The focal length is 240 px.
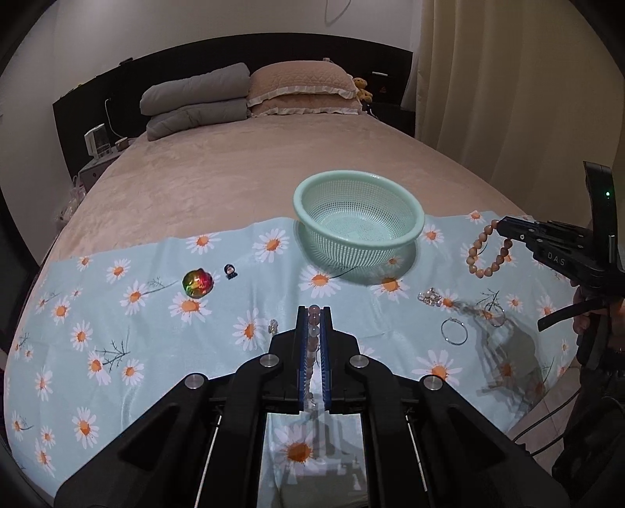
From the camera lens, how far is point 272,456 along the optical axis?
17.1 centimetres

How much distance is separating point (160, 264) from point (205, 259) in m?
0.086

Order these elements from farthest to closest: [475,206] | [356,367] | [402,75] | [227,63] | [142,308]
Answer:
1. [402,75]
2. [227,63]
3. [475,206]
4. [142,308]
5. [356,367]

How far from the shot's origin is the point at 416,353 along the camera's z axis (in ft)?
0.853

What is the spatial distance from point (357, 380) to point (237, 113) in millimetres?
1391

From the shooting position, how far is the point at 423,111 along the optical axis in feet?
4.558

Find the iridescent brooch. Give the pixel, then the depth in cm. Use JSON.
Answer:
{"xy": [198, 283], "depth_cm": 31.5}

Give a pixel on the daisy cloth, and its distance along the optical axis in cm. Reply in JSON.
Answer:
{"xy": [117, 344], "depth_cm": 23.8}

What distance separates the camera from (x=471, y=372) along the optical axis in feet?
0.763

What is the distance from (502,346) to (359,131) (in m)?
0.959

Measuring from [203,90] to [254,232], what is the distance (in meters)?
1.114

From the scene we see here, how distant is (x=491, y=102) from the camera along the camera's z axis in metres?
0.857

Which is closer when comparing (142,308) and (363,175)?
(142,308)

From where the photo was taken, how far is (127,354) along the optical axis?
0.761ft

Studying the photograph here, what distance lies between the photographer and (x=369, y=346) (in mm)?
270

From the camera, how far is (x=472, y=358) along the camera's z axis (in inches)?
9.70

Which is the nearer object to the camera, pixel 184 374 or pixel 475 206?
pixel 184 374

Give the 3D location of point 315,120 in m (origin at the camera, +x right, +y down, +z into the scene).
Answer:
(0.023, -0.679, 1.090)

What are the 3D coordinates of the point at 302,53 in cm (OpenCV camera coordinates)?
(-6.5, -142.7, 127.1)
